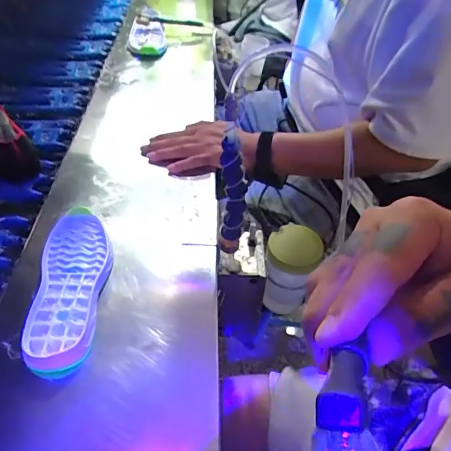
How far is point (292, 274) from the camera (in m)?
0.570
